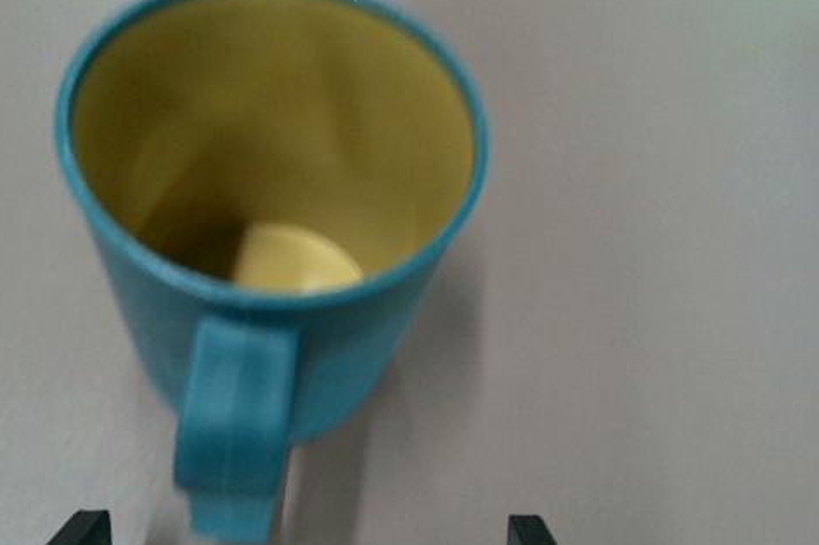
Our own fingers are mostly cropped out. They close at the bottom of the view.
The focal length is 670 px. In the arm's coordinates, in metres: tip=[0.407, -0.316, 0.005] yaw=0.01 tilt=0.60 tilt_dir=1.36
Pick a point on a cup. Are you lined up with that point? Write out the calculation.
Cup: pixel (272, 179)
Spot straight below the gripper: (308, 533)
Gap right in the image ≈ -0.013 m
Gap up in the image ≈ 0.099 m
Image right, in the arm's axes = (cos(yaw), sin(yaw)) = (cos(0.01), sin(0.01)) = (1.000, 0.010)
Image up, in the arm's axes = (-sin(yaw), cos(yaw)) = (-0.010, 1.000)
Move = gap right · image right + gap up · image up = -0.013 · (1.000, 0.010) + 0.099 · (-0.010, 1.000) = (-0.014, 0.099) m
Target = tip + move = (0.407, -0.316) + (-0.014, 0.099) = (0.393, -0.217) m
Distance to move = √((-0.014)² + 0.099²) = 0.100 m
Lined up (within 0.02 m)? 0.100 ≥ 0.02, so no
